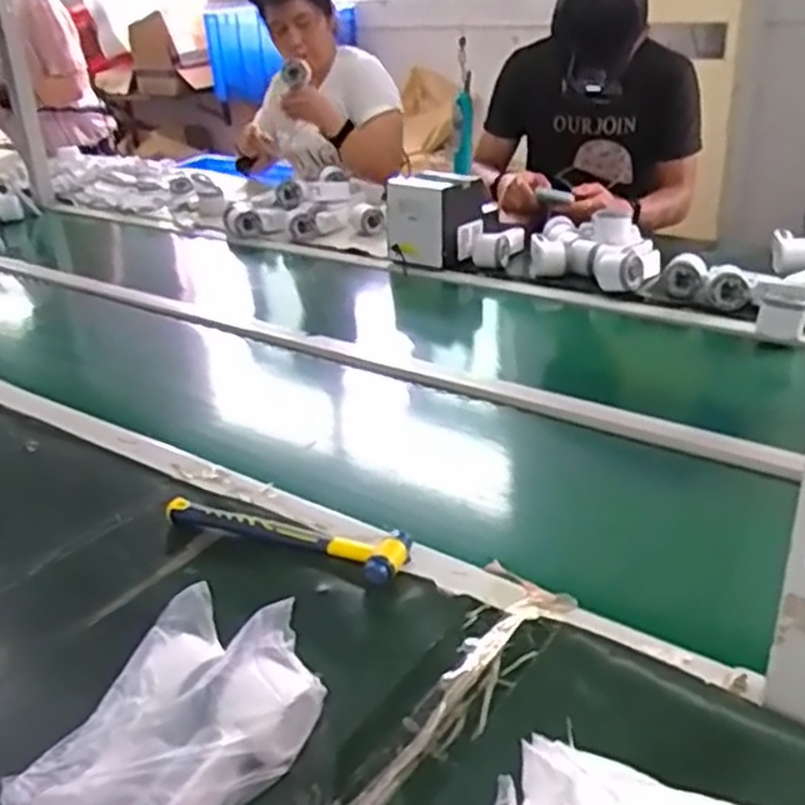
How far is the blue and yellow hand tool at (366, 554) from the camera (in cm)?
78.4
